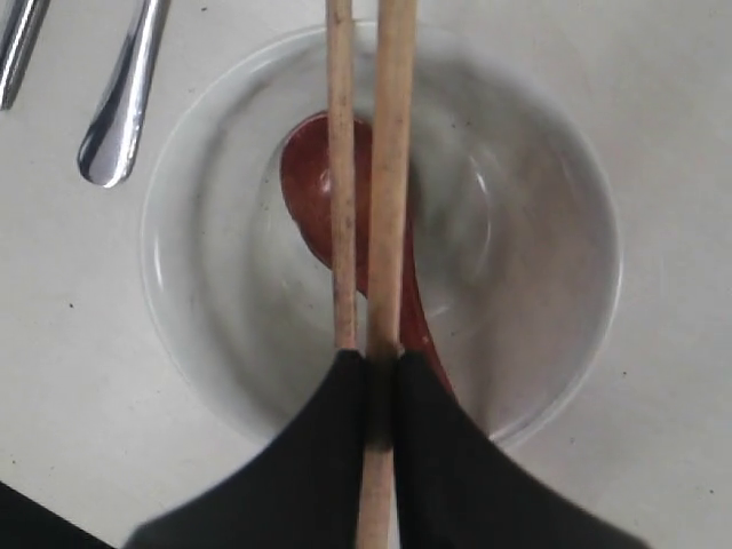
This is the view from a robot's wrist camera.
Is the spot at pixel column 61, row 375 located more distant from the camera compared to the spot at pixel column 572, row 271? (Y/N)
Answer:
Y
